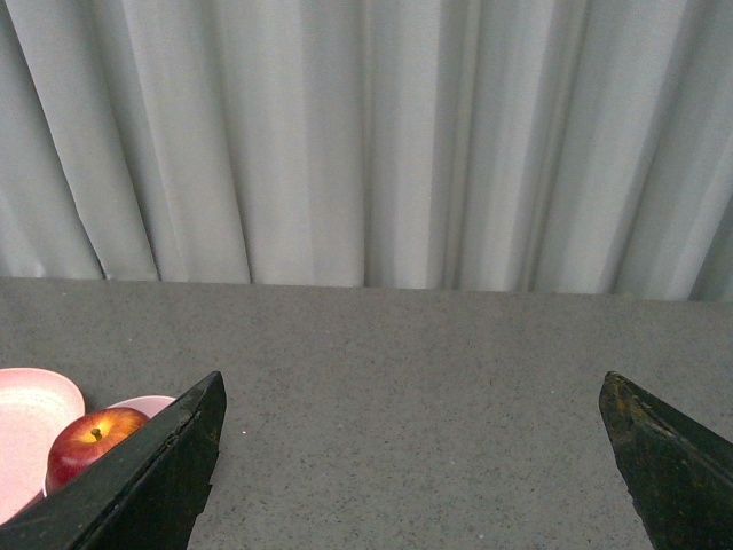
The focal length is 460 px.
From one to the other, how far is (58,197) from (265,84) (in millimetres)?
337

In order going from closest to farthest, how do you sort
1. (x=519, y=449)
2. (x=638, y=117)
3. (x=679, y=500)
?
(x=679, y=500), (x=519, y=449), (x=638, y=117)

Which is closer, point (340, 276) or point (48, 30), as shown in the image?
point (48, 30)

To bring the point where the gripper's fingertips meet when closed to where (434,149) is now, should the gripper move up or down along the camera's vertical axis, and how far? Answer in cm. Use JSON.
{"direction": "up", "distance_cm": 19.1}

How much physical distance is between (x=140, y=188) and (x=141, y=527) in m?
0.653

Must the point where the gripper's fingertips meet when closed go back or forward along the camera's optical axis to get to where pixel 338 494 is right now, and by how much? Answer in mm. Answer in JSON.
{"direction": "forward", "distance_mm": 292}

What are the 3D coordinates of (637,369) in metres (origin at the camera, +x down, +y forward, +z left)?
(0.104, 0.528, -0.315)

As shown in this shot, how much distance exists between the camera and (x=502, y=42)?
540 mm

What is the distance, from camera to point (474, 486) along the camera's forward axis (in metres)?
0.398

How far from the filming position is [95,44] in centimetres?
53.6

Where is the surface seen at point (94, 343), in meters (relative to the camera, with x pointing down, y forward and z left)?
(0.080, 0.578, 0.348)

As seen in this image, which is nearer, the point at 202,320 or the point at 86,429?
the point at 86,429

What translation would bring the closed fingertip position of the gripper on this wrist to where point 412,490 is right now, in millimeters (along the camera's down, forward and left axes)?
(161, 295, -32)

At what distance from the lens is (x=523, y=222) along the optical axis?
2.101 ft

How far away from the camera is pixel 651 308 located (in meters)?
0.635

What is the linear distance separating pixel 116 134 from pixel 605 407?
2.143 feet

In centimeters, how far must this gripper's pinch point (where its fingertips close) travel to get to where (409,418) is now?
38.4

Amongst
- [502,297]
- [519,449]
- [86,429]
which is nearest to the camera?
[86,429]

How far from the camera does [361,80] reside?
1.833ft

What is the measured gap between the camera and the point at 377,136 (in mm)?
605

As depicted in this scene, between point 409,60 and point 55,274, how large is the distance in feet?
2.045

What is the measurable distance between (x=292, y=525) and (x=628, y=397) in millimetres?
349

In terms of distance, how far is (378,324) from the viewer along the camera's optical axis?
1.975ft

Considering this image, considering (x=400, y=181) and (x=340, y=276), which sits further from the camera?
(x=340, y=276)

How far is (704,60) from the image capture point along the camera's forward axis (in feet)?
1.767

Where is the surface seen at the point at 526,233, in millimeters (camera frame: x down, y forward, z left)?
(-68, 655, -229)

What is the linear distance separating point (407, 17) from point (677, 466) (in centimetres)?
54.4
